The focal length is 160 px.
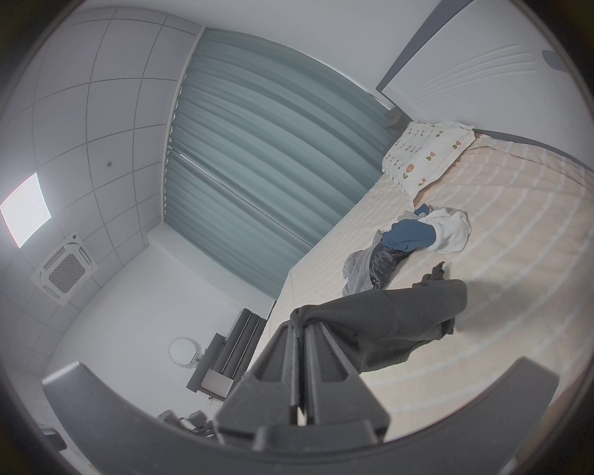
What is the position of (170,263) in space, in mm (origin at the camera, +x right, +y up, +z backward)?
(-2451, -507, -2609)

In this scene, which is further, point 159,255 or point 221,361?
point 159,255

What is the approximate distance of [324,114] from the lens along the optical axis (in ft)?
4.02

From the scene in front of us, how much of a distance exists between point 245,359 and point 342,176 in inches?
115.33

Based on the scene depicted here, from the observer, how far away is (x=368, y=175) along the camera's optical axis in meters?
1.43

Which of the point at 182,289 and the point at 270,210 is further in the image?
the point at 182,289

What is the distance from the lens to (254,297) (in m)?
2.92

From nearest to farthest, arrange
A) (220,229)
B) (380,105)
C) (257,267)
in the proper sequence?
(380,105) → (220,229) → (257,267)

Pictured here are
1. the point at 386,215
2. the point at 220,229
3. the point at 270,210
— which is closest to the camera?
the point at 386,215

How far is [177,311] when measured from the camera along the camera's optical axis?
7.404 feet

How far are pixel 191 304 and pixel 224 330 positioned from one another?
75.6 centimetres

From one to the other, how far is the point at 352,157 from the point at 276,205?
100.5 cm

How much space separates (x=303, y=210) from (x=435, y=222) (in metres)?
1.53

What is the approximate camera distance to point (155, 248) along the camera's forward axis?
2546 mm

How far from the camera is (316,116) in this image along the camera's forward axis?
1.25 meters

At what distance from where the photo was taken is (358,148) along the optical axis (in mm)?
1324

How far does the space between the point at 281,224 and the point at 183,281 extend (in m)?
2.25

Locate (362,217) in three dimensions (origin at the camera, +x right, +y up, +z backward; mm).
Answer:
(452, 137, -1046)

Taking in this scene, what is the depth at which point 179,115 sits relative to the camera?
146.3cm

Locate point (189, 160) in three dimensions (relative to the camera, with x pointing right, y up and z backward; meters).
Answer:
(-1.469, 1.063, -1.810)

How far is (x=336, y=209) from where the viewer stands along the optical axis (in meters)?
1.72

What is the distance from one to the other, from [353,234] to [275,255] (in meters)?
1.53

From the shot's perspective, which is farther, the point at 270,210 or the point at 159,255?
the point at 159,255
